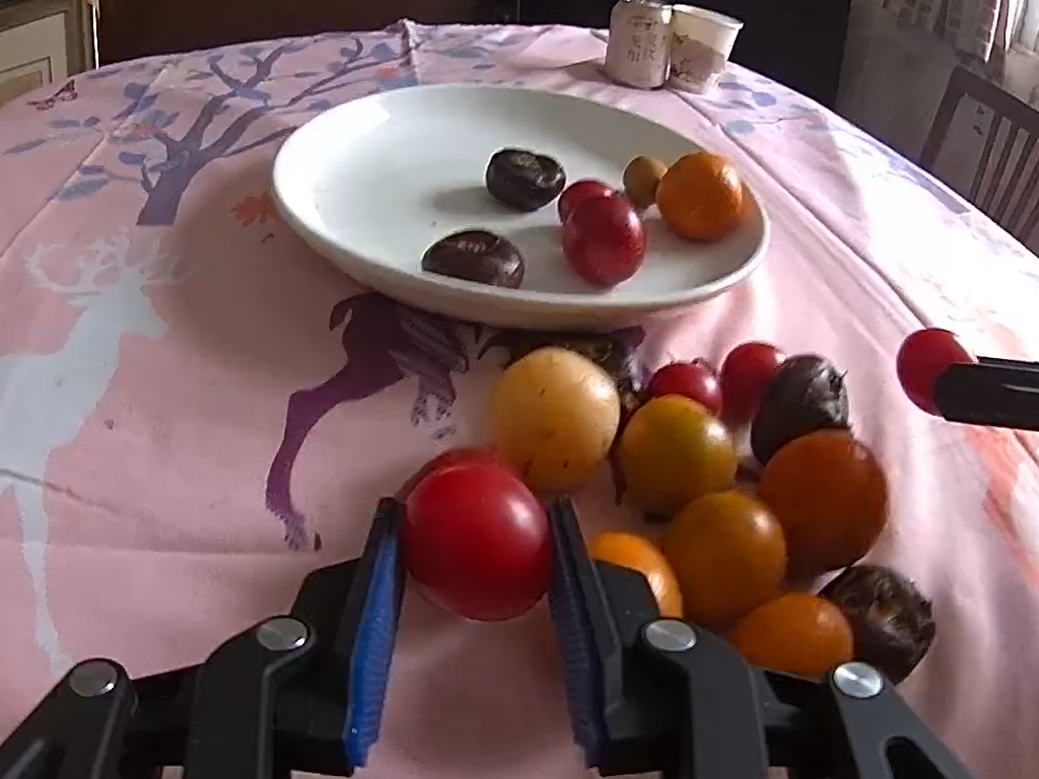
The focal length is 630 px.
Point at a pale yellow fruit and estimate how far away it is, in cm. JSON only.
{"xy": [552, 408], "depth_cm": 18.1}
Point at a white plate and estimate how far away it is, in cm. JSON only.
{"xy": [383, 174], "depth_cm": 34.1}
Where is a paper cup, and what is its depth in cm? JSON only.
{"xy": [704, 38], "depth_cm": 53.1}
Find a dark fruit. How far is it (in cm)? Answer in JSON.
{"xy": [890, 615], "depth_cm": 14.1}
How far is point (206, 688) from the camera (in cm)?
6.6
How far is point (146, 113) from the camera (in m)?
0.451
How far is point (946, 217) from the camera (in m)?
0.405
